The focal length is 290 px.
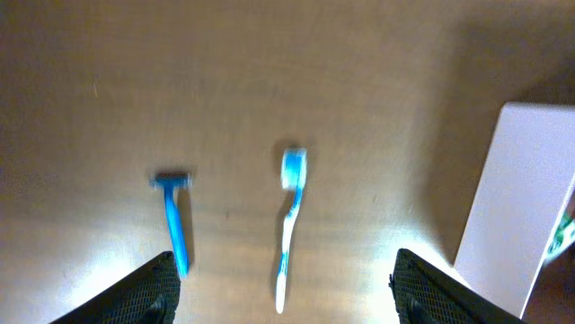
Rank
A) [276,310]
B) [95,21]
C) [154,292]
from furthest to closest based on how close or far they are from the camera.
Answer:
1. [276,310]
2. [95,21]
3. [154,292]

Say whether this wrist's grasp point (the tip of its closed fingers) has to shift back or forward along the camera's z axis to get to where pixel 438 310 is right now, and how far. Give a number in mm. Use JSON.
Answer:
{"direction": "back", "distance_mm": 26}

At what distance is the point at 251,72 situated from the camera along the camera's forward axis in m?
0.283

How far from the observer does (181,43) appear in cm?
27.6

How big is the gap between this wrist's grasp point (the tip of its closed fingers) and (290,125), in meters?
0.212

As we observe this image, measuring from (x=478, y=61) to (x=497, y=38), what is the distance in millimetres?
26

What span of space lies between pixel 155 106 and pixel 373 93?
21.7 centimetres

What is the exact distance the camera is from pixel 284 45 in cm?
27.7

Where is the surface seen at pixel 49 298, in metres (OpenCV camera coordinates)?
(-0.284, 0.161, 0.343)

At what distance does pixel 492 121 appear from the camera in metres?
0.295

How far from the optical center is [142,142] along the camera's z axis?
0.980 ft

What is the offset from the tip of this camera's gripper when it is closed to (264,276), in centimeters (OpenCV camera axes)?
(-2.7, 9.8, 24.2)

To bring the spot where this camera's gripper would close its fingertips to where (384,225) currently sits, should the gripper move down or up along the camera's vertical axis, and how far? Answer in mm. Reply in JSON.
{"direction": "down", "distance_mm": 36}

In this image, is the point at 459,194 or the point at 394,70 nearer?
the point at 394,70

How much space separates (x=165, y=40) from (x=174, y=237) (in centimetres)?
19.8

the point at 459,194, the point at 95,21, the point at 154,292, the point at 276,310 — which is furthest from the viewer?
the point at 276,310

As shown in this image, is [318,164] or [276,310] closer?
[318,164]

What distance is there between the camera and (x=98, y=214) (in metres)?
0.317

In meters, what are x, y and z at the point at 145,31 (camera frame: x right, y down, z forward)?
(-0.135, -0.124, 0.273)

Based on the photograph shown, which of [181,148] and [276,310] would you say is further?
[276,310]

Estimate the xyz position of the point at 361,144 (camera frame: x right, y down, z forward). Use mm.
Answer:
(75, -19, 300)

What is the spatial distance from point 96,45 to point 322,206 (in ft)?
0.903

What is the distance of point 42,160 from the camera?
302 millimetres

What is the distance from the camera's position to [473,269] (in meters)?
0.298

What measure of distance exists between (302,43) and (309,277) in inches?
9.99

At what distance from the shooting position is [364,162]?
12.00 inches

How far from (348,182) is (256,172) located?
0.097m
